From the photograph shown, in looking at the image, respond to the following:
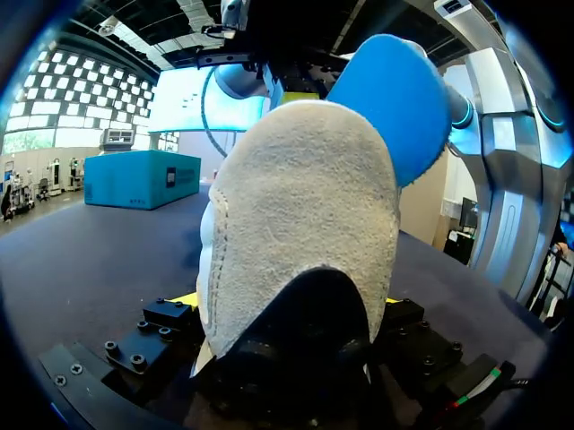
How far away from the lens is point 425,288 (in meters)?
0.171

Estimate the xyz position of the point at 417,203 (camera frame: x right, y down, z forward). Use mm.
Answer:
(1849, -219, 2185)

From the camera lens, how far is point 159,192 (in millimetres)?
391

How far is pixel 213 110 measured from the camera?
4.315ft

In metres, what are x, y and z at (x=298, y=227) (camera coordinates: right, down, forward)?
(0.004, 0.002, 0.053)

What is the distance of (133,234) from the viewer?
22.4 centimetres

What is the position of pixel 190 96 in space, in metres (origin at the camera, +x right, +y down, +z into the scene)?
(-0.817, -1.065, 1.234)

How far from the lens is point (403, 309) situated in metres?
0.068

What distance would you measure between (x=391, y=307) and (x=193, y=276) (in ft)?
0.549

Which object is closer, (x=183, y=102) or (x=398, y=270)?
(x=398, y=270)

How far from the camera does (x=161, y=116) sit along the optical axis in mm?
1216

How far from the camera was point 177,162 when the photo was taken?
1.538 ft

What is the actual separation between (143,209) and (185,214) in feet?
0.391

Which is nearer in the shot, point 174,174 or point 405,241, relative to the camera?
point 405,241

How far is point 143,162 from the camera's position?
327 mm

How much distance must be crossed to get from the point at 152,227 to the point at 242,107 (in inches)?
56.99

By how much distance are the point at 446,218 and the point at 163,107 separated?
3.662m

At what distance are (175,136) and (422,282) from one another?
290.3cm

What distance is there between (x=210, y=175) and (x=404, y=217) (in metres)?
2.705

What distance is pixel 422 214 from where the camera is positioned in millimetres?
2214

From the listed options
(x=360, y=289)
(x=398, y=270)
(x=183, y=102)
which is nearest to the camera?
(x=360, y=289)

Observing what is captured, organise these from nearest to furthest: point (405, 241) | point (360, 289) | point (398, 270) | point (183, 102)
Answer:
point (360, 289) → point (398, 270) → point (405, 241) → point (183, 102)

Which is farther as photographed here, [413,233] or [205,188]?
[413,233]
